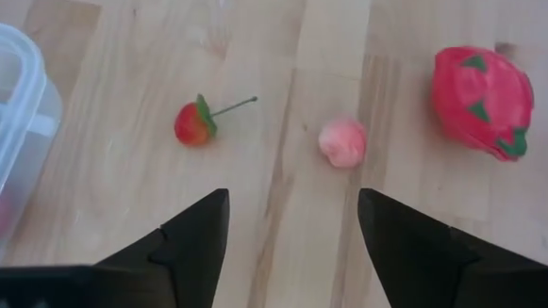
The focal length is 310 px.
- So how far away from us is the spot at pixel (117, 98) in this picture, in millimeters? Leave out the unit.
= 198
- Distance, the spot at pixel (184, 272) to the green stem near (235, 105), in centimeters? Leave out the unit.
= 14.7
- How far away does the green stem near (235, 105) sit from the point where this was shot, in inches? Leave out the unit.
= 7.9
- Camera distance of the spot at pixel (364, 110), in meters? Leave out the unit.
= 0.205
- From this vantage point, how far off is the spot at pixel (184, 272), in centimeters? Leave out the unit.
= 6.6
